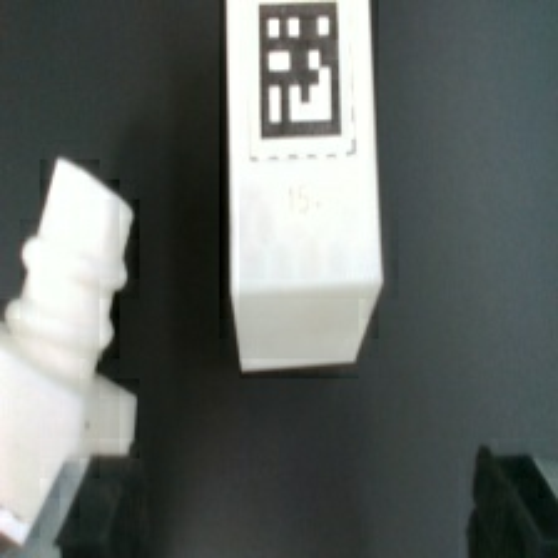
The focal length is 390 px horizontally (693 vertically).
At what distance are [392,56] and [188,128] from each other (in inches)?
2.76

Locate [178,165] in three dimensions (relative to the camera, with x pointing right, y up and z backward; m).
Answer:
(-0.034, 0.020, -0.128)

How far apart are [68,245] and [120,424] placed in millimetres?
31

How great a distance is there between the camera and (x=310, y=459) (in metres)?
0.120

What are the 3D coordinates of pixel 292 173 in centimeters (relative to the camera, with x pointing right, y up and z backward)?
(0.2, 1.3, -9.3)

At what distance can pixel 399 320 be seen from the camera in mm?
125

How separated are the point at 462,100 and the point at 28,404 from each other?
13.4cm

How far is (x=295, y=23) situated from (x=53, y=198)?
0.214ft

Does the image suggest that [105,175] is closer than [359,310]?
No

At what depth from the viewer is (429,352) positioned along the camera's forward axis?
12.5 cm

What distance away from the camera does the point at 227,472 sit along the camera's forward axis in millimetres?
119

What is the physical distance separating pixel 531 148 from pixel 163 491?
134mm

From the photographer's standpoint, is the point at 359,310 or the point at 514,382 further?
the point at 514,382

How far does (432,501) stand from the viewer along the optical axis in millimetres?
120

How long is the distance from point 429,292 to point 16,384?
113 mm

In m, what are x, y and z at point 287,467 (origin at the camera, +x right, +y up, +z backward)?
(0.001, -0.033, -0.120)

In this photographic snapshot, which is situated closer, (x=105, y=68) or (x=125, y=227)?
(x=125, y=227)

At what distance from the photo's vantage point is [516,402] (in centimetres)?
12.4

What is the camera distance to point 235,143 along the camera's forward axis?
0.305 ft

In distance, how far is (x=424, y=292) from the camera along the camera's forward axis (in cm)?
12.6

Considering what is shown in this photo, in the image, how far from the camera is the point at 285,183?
0.303 ft
